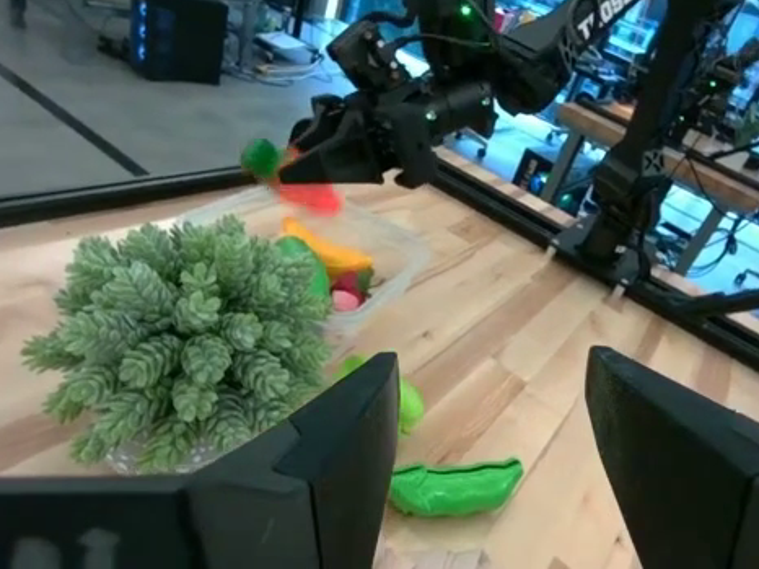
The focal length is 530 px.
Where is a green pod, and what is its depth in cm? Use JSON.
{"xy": [463, 489], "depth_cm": 33.6}
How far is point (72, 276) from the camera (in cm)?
25.2
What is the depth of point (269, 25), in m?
4.596
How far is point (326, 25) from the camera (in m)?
5.162
